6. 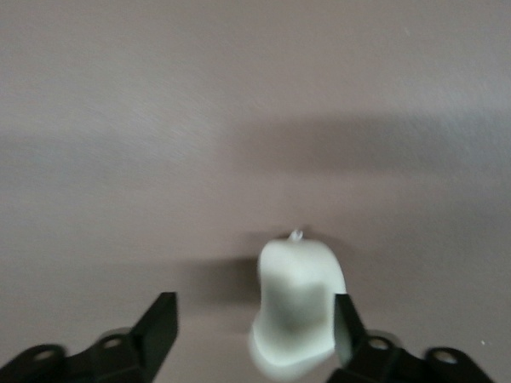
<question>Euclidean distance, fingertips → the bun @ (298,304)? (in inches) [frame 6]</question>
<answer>0.9</answer>
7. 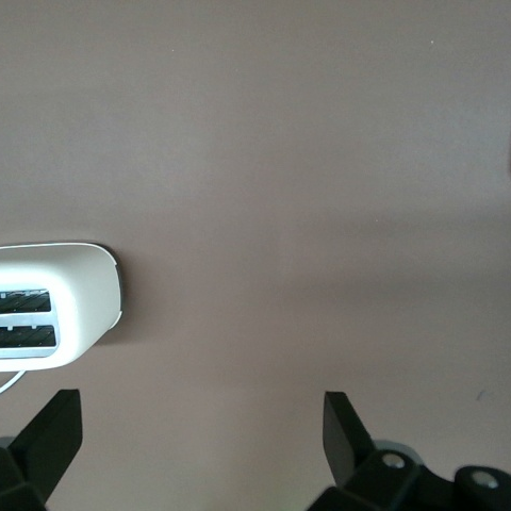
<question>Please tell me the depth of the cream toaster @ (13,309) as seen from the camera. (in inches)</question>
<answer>18.9</answer>
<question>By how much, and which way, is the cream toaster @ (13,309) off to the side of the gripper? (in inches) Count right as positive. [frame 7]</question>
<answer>-9.5</answer>
